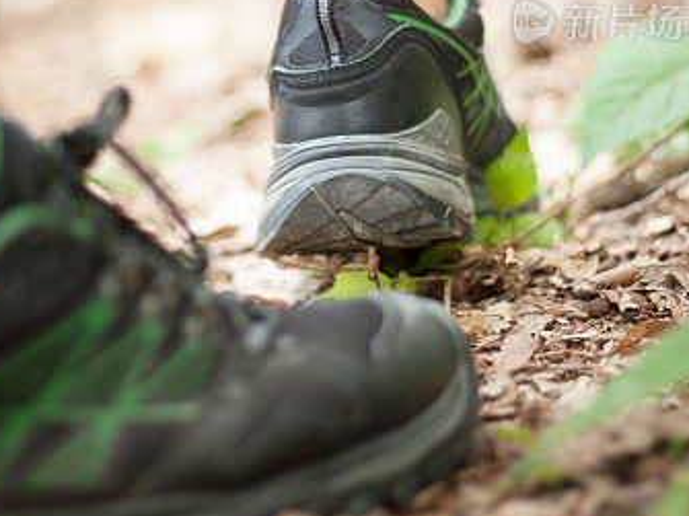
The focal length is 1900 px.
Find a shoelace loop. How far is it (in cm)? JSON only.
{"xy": [103, 138], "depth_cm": 56.7}
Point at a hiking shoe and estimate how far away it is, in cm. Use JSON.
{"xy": [377, 118], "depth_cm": 70.3}
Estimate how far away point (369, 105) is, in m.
0.704
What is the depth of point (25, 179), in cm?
52.5
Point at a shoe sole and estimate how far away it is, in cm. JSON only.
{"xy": [369, 194], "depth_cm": 68.4}
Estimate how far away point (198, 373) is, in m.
0.534
